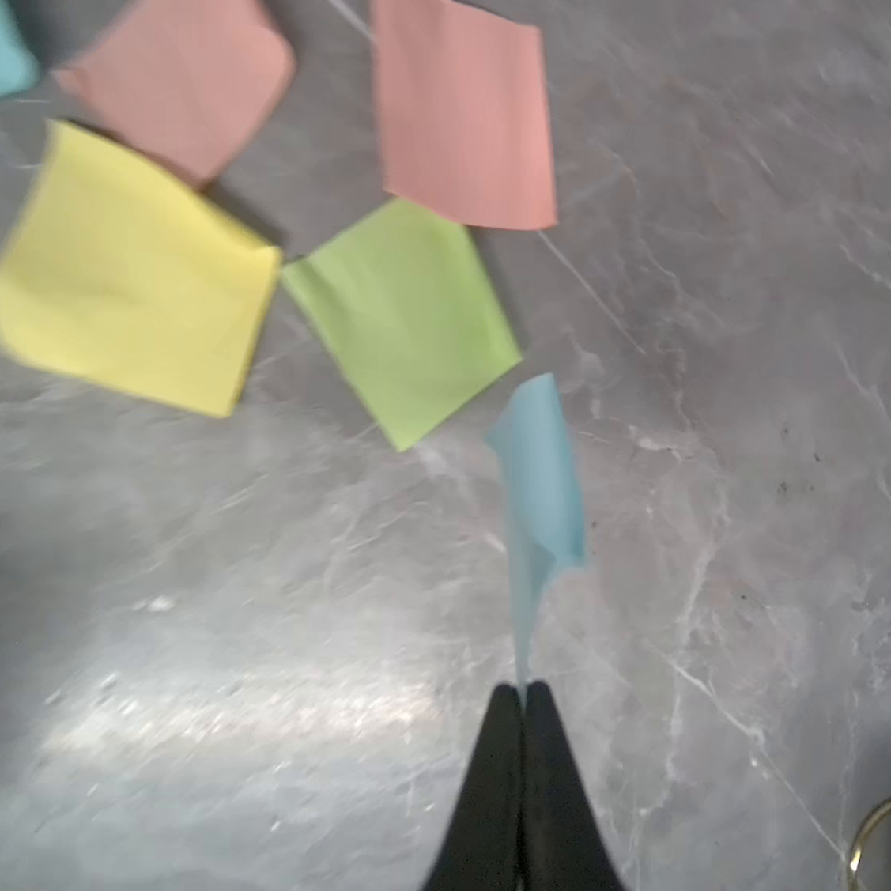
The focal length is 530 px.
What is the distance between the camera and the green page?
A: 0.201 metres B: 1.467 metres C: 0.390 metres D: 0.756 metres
A: 0.201 metres
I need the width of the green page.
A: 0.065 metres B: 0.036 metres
A: 0.065 metres
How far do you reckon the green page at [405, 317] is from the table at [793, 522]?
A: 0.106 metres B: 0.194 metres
B: 0.194 metres
